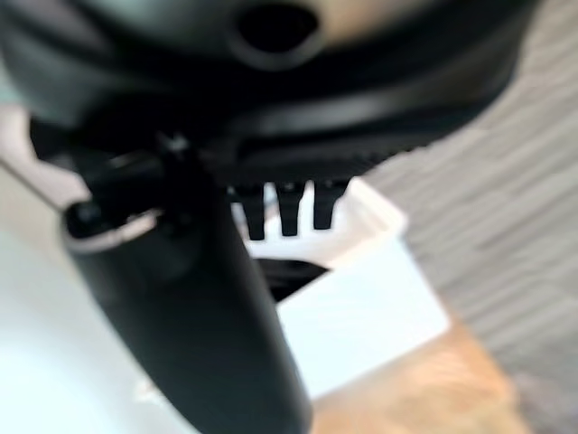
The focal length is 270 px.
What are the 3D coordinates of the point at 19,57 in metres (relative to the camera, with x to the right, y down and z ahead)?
(-0.043, -0.027, 0.042)

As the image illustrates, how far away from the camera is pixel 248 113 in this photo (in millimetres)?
48

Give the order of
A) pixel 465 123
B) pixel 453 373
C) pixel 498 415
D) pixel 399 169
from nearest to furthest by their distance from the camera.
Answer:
1. pixel 465 123
2. pixel 498 415
3. pixel 453 373
4. pixel 399 169

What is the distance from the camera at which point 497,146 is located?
0.950m

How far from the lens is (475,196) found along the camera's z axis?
877 millimetres

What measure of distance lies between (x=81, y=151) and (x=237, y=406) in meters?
0.066

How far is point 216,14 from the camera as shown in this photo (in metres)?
0.040

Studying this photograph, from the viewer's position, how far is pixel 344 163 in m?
0.061

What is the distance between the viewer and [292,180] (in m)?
0.066

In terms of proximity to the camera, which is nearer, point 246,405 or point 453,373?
point 246,405

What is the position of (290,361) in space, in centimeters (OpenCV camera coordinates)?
(0.1, 3.8, 7.6)

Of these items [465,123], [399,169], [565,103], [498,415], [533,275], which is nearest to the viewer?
[465,123]

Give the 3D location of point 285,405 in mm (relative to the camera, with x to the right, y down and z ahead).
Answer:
(-1, 49, 74)

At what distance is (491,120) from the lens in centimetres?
105.3

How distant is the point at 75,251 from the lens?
0.049 m

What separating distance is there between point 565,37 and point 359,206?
55.11 inches

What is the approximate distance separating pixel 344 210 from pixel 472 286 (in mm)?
493

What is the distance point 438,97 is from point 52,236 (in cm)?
47.8

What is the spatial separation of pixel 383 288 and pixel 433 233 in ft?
2.494

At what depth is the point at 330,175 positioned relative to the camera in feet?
0.220

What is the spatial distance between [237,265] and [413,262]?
0.210 m

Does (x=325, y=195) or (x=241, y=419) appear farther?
(x=325, y=195)
